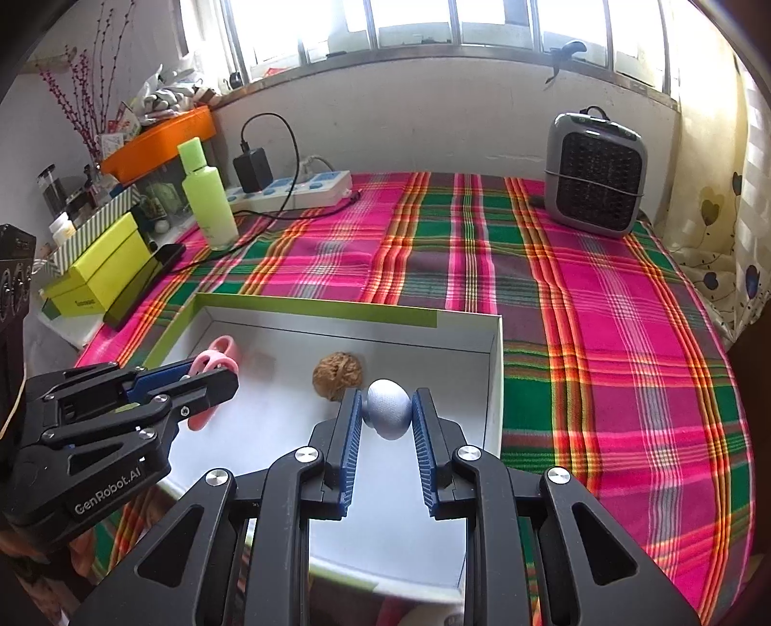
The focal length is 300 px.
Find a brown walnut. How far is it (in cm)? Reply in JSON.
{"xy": [336, 373], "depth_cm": 16.3}
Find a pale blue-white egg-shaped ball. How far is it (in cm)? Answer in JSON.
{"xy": [388, 410], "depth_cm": 11.2}
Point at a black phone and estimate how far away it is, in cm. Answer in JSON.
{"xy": [145, 282], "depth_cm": 30.7}
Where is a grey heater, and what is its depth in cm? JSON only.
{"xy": [598, 174], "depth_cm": 21.6}
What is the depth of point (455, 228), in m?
0.29
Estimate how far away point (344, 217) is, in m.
0.34
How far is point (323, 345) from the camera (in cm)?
20.7
